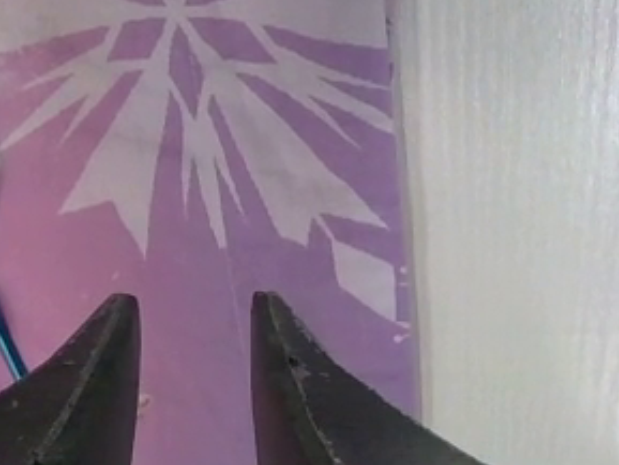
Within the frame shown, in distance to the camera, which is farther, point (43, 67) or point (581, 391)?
point (581, 391)

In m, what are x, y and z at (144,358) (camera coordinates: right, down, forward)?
(-0.050, 0.038, 0.253)

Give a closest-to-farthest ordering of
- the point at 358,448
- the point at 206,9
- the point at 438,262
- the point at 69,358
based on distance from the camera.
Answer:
1. the point at 358,448
2. the point at 69,358
3. the point at 206,9
4. the point at 438,262

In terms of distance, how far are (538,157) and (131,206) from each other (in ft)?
0.342

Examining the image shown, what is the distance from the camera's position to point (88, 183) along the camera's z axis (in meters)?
0.223

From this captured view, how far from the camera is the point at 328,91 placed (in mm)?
197

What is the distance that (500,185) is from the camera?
206 mm

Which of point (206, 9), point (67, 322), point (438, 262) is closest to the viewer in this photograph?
point (206, 9)

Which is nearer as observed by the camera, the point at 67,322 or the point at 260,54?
the point at 260,54

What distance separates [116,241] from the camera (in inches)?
9.10

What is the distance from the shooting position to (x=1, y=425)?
86 mm

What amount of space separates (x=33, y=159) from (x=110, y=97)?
0.104 ft

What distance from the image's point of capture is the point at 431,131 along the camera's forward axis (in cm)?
20.1

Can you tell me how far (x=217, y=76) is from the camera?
0.200 metres

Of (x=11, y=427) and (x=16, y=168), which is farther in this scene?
(x=16, y=168)

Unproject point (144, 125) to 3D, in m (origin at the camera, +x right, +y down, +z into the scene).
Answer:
(-0.042, -0.027, 0.211)

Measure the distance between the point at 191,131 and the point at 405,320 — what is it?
0.249 ft

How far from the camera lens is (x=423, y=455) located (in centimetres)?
8.3

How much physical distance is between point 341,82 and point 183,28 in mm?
39

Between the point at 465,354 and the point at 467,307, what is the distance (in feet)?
0.052

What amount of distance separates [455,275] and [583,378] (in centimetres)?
4.5

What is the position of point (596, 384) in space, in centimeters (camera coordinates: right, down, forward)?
(7.5, 4.0, 23.2)

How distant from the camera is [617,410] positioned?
235 mm
